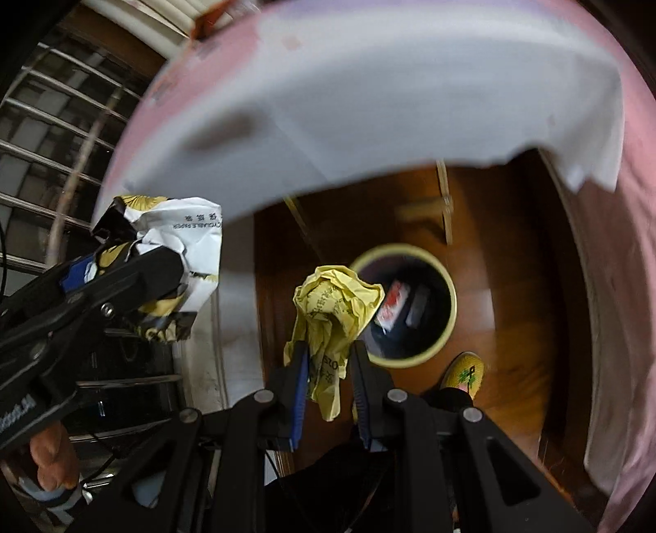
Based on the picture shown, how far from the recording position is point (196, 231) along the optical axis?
4.18 inches

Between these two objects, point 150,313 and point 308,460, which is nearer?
point 150,313

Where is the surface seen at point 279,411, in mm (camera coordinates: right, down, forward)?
(-16, 42, 73)

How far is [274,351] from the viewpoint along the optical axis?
2.700 ft

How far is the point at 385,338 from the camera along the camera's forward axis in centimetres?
67.5

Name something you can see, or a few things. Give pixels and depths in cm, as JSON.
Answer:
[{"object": "single round trash bin", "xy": [449, 324], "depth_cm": 42.6}, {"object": "yellow slipper", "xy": [467, 370], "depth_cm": 57.9}]

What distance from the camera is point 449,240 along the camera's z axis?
65.1cm

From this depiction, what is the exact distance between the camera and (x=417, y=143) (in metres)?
0.182

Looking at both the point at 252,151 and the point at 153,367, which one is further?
the point at 153,367

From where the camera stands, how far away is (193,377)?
1.823ft

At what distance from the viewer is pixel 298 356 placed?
0.101m

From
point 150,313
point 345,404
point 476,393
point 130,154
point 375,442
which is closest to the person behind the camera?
point 375,442

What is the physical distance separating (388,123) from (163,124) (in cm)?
22.4

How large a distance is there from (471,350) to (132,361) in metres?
0.896

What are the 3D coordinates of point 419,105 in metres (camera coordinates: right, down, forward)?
(0.065, -0.127, 0.140)

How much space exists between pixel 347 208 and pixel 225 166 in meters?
0.656

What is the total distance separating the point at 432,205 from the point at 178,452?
627mm

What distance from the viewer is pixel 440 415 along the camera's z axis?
69mm
